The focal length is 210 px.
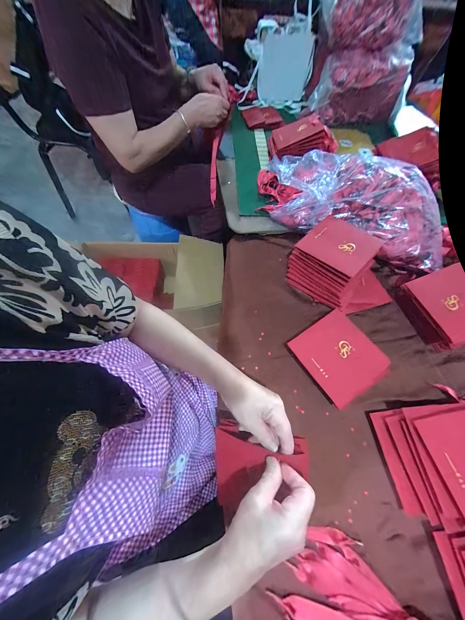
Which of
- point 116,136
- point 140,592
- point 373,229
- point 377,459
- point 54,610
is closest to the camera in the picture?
point 54,610

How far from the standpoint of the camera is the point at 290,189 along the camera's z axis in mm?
585

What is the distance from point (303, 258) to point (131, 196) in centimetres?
73.8

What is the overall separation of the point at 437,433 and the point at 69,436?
0.502 metres

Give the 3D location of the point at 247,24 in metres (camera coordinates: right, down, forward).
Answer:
(0.061, -1.132, 0.841)

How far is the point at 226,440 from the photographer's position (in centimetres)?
30.9

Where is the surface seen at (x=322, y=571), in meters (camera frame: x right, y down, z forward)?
(0.128, 0.371, 0.300)

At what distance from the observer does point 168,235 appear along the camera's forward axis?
3.297ft

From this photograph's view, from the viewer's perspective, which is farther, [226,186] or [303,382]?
[226,186]

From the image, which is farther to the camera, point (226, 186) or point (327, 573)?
point (226, 186)

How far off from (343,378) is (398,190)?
1.457 feet

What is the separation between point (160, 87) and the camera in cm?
62.2

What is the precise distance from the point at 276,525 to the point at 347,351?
0.294m

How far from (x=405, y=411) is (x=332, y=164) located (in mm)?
589

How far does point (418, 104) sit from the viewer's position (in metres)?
1.238

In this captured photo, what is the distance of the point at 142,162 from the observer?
655 millimetres

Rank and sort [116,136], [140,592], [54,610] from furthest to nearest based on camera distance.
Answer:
[116,136] > [140,592] > [54,610]

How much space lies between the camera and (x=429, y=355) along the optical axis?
439 millimetres

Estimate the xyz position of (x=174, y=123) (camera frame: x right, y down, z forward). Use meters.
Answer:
(-0.157, -0.503, 0.571)

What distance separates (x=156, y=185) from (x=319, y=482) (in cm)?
92.2

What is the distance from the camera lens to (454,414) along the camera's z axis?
0.345 meters

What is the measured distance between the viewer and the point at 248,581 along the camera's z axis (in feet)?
0.704
